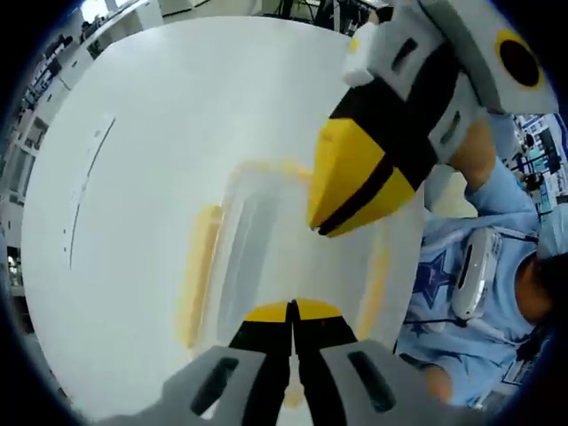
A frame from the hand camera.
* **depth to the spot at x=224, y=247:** 191 millimetres
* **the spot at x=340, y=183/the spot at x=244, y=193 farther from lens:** the spot at x=244, y=193
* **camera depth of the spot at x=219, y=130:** 215 millimetres
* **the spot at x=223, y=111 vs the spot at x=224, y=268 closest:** the spot at x=224, y=268
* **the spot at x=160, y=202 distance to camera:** 189 millimetres
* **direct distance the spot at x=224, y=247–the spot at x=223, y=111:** 180 millimetres
